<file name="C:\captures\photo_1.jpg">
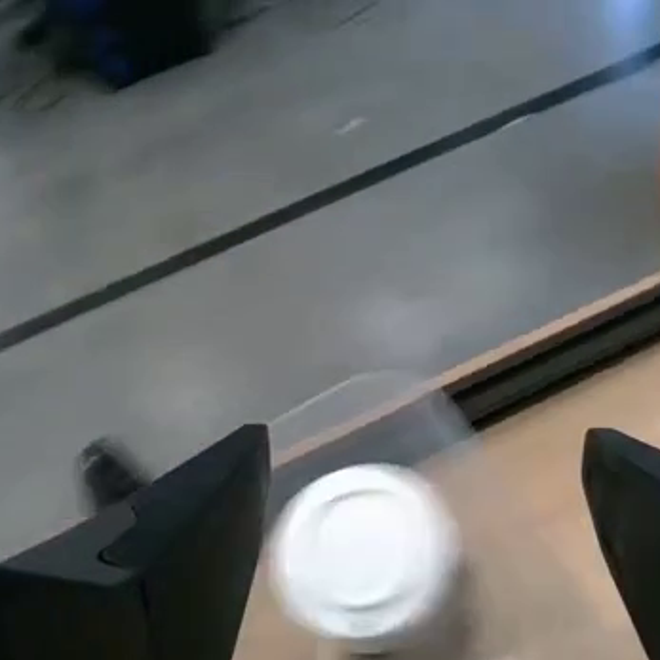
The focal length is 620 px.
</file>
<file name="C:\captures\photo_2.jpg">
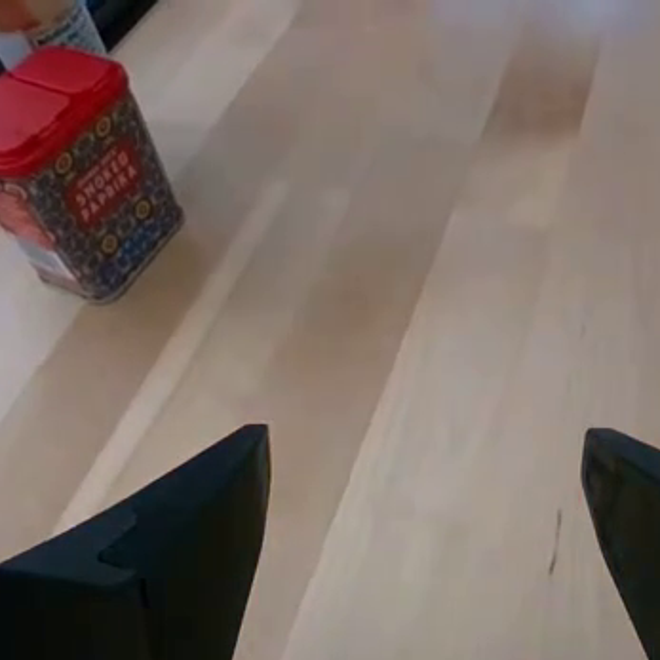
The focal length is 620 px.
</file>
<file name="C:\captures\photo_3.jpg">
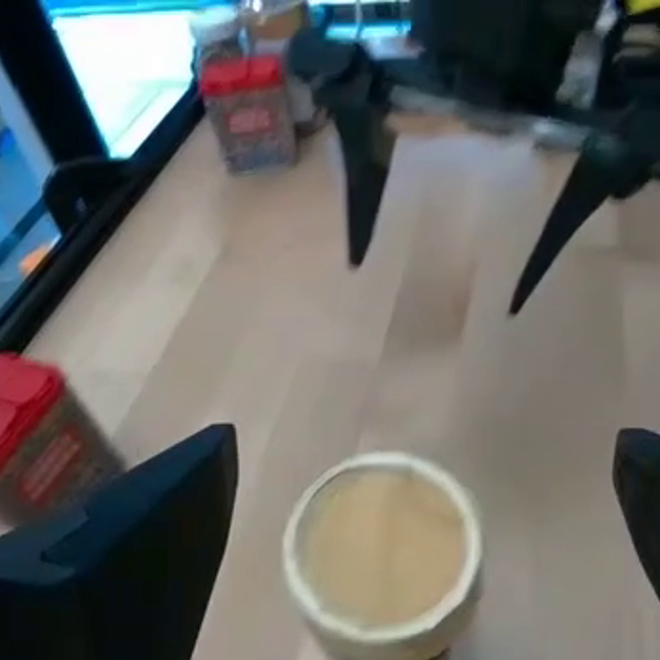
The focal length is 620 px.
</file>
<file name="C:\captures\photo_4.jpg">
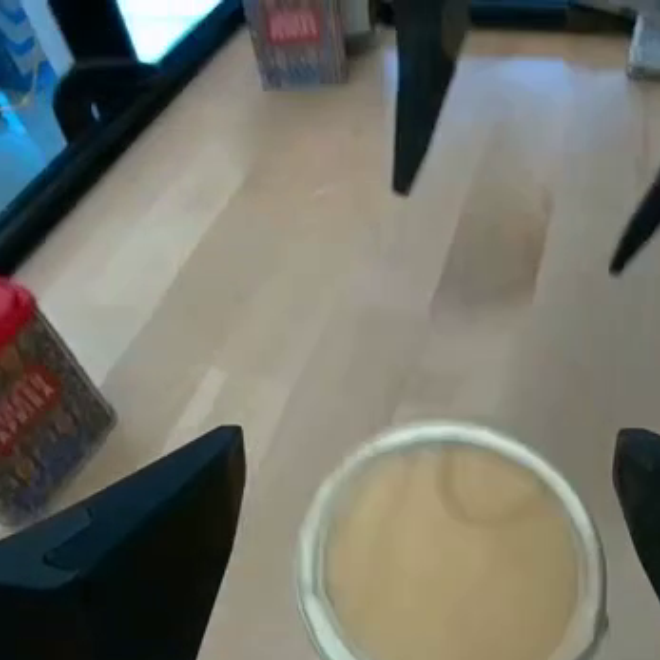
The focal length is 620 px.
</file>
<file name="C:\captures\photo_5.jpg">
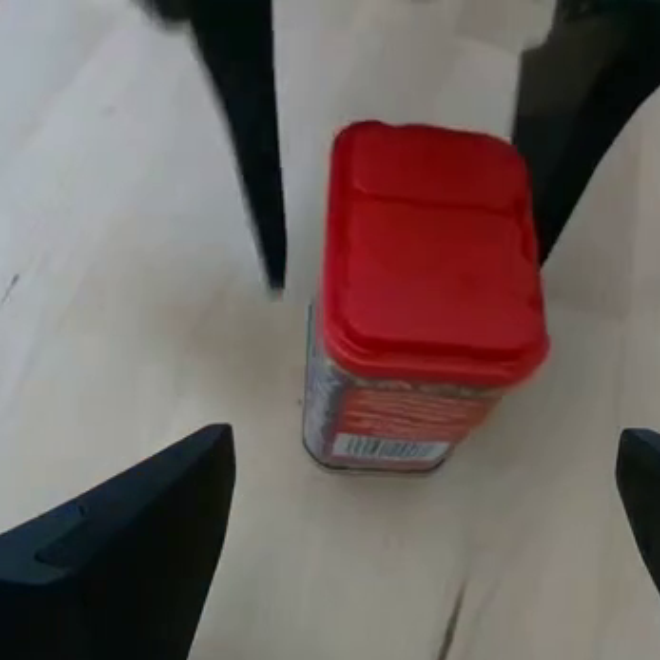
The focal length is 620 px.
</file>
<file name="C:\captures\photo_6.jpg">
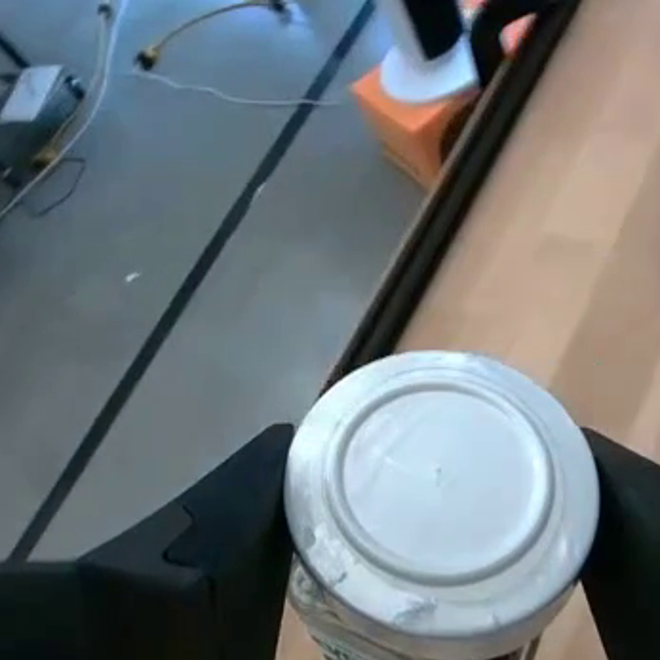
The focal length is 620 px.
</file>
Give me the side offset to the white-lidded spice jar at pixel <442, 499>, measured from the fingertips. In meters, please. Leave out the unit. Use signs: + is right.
0.002
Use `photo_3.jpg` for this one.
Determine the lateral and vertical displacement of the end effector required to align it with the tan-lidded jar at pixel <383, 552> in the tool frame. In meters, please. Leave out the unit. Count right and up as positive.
(-0.002, -0.060)
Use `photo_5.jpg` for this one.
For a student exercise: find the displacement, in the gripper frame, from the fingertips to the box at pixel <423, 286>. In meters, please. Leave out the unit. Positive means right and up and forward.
(0.004, 0.024, 0.027)
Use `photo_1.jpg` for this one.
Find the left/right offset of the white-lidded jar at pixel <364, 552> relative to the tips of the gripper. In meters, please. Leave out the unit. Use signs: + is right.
-0.008
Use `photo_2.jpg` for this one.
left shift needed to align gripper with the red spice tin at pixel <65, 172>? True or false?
True.
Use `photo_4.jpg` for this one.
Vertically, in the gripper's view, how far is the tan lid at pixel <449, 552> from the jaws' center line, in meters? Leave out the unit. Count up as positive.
-0.021
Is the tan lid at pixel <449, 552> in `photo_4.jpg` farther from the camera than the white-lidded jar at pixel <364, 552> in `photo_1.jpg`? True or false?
False.
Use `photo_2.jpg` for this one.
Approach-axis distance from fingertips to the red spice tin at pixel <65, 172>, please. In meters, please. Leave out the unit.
0.141
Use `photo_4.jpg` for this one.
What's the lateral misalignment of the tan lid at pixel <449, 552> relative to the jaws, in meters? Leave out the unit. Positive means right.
0.008
